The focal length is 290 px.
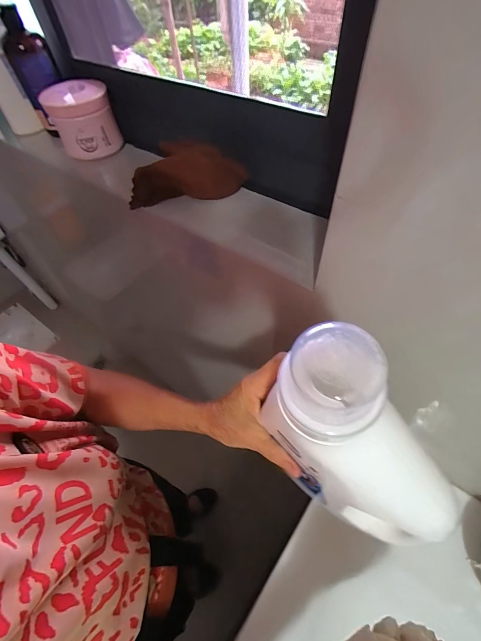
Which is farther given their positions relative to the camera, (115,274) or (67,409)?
(115,274)

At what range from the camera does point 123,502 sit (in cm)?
36.1

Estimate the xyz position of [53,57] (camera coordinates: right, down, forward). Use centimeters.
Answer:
(-31.4, -43.9, 52.0)

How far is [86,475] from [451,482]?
47.0cm

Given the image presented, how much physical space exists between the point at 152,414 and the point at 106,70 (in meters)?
0.545

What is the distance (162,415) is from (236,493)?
900mm

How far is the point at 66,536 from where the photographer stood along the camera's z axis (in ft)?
0.754

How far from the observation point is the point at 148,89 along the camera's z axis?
472 mm

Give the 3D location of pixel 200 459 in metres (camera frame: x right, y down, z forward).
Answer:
(-0.154, 0.545, 1.131)

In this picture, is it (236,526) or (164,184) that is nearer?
(164,184)

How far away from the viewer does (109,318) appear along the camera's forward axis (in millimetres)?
1851

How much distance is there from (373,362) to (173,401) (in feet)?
0.817

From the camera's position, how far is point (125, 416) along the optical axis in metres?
0.348

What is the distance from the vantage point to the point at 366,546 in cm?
36.5

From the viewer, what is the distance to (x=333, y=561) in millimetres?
366

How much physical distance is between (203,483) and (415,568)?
860mm

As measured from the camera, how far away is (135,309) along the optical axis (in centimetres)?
185.1

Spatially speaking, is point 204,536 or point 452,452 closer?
point 452,452

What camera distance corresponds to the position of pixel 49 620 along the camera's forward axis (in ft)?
0.623

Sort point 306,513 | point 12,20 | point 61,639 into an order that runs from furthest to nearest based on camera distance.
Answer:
1. point 12,20
2. point 306,513
3. point 61,639

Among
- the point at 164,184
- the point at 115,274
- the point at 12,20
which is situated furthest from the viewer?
the point at 115,274

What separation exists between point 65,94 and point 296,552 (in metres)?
0.777

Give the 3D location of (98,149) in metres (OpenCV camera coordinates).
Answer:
(-0.241, -0.289, 0.520)
